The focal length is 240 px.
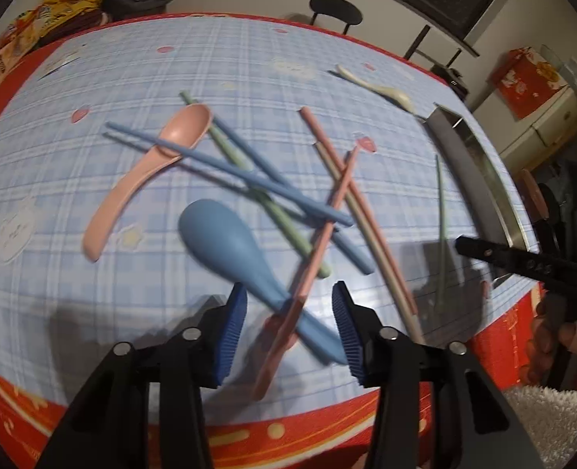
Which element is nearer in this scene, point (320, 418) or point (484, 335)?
point (320, 418)

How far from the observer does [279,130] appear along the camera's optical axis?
0.211 meters

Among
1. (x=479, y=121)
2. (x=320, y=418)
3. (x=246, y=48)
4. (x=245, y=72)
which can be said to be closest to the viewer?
(x=320, y=418)

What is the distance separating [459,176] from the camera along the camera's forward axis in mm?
278

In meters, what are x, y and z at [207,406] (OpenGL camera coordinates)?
(-0.049, -0.103, -0.111)

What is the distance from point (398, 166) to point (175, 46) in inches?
13.71

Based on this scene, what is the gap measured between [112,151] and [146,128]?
3.8 centimetres

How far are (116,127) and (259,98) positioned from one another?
5.81 inches

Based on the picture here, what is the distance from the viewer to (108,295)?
11.9 centimetres

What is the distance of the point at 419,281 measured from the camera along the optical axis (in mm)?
188

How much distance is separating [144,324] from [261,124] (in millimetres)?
192

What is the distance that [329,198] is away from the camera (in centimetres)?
19.5

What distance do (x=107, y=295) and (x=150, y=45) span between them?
353 mm

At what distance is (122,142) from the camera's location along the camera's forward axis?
16.2cm

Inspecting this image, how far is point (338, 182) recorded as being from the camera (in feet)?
0.653

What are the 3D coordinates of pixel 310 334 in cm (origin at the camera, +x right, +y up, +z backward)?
(1.4, -6.3, -14.1)

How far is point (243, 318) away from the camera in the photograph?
11.4cm

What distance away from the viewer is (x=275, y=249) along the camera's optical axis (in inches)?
6.45

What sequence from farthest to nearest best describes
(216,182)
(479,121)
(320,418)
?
1. (479,121)
2. (216,182)
3. (320,418)

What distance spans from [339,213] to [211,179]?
0.321ft

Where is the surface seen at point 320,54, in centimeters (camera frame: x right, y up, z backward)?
(5.3, 30.1, -31.8)

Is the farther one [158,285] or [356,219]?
[356,219]

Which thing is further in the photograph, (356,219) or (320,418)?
(356,219)
